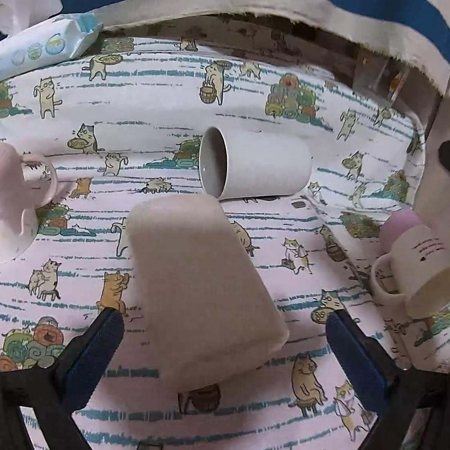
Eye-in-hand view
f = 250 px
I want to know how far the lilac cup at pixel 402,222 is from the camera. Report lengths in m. 0.220
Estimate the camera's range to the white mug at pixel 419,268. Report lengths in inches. 6.7
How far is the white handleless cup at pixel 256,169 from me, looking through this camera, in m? 0.233
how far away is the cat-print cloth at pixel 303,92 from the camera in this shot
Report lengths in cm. 25.8
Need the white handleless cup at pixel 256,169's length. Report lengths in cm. 13.4
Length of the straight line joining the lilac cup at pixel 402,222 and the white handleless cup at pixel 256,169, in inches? 7.0
